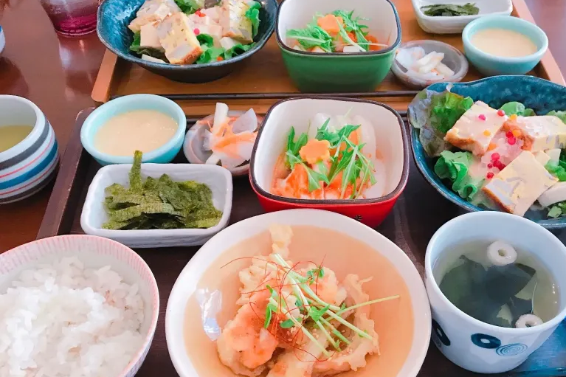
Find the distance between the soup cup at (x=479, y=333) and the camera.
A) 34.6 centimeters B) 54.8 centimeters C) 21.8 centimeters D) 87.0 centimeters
A) 34.6 centimeters

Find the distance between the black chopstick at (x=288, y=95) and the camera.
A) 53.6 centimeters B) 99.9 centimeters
A) 53.6 centimeters

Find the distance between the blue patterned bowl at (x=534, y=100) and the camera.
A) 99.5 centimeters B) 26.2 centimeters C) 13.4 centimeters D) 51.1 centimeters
D) 51.1 centimeters

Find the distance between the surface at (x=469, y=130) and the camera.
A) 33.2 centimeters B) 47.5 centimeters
B) 47.5 centimeters

